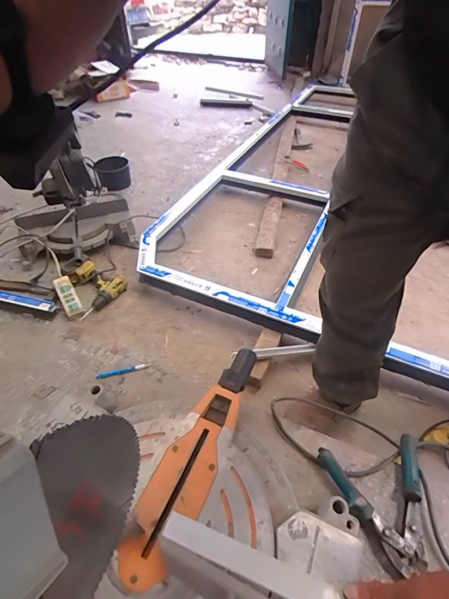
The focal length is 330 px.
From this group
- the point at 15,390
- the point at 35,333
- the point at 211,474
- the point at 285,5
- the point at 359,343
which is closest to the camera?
the point at 211,474

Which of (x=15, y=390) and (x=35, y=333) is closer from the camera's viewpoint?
(x=15, y=390)

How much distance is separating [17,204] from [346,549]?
1450mm

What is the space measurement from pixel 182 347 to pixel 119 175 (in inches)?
35.53

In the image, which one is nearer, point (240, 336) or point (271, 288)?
point (240, 336)

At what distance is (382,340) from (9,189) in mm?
1350

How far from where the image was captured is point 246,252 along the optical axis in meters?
1.326

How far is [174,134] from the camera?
5.952 ft

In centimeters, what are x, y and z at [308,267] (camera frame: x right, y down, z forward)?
(29.3, -11.4, 116.8)

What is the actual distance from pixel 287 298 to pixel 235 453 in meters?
0.635

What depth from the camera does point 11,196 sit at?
1.264 m

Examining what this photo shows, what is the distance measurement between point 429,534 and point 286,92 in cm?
266.5

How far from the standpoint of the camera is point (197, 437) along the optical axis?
483mm

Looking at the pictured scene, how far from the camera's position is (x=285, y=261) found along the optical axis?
129.0 centimetres

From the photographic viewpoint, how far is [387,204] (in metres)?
0.477

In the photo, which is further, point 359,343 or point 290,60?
point 290,60

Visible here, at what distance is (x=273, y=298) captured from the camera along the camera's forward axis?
1.178 m

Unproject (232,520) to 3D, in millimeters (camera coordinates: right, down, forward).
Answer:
(11, 275, 415)

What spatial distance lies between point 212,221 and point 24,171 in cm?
126.3

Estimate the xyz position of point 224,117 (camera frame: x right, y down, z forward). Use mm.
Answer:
(2, -1114, 2038)

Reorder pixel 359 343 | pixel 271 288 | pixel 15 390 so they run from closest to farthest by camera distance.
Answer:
pixel 359 343
pixel 15 390
pixel 271 288

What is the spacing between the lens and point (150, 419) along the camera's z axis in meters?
0.522

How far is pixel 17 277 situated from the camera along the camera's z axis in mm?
1134
